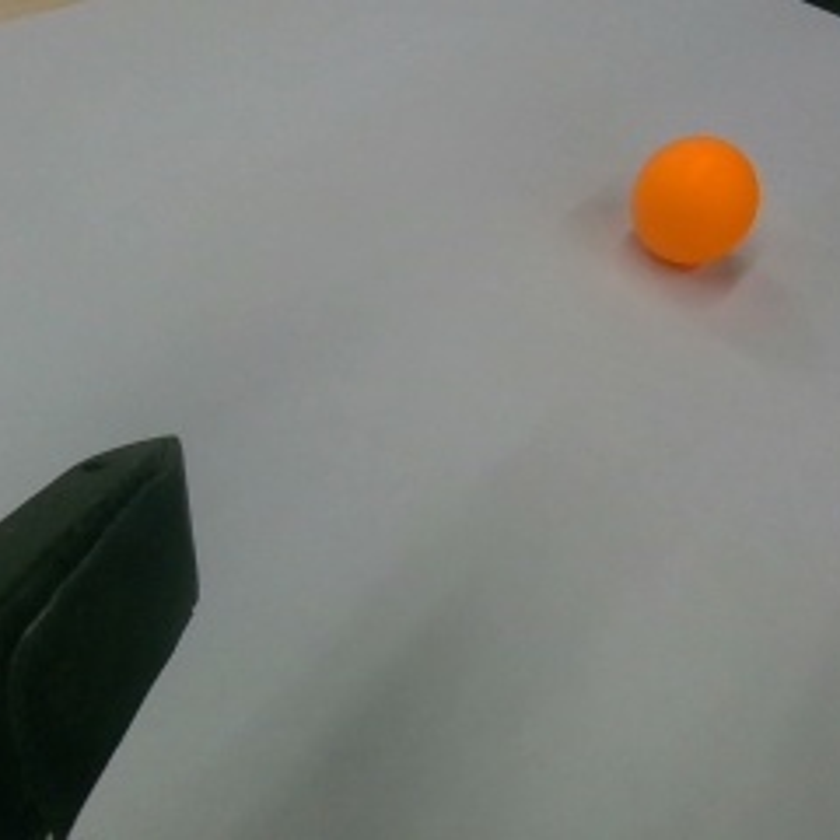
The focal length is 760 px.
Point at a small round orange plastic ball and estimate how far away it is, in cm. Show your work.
Pixel: (694, 197)
Endpoints: (631, 201), (757, 201)
Apparent size = 757 − 631 = 126 px
Real size ≈ 3.8 cm
Depth = focal length × real size ÷ apparent size = 760 × 3.8 ÷ 126 = 22.9 cm
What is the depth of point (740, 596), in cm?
18.1
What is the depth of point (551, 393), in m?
0.213
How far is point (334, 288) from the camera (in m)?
0.229
